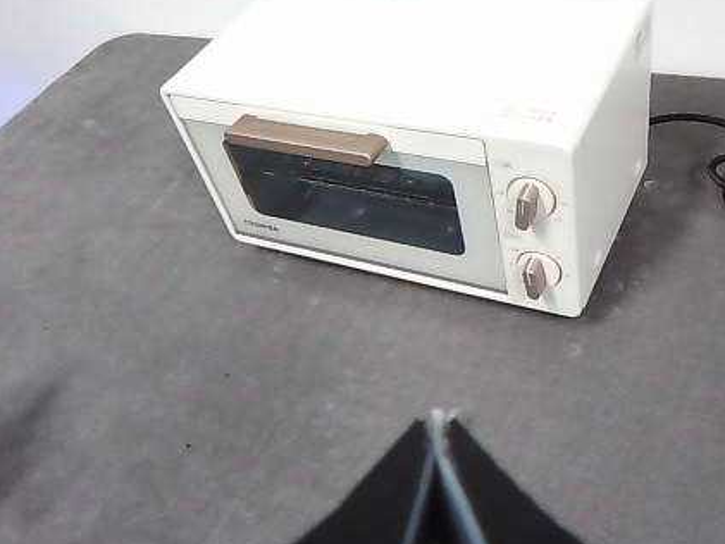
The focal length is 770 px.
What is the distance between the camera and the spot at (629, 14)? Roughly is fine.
Approximately 59 centimeters.
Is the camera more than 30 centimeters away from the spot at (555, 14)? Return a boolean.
True
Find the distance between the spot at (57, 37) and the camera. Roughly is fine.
Approximately 127 centimeters.
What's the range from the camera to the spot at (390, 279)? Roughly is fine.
Approximately 74 centimeters.
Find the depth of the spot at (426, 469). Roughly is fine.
Approximately 11 centimeters.
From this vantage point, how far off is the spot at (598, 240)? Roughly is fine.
Approximately 62 centimeters.
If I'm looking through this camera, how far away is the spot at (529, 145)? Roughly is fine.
Approximately 51 centimeters.
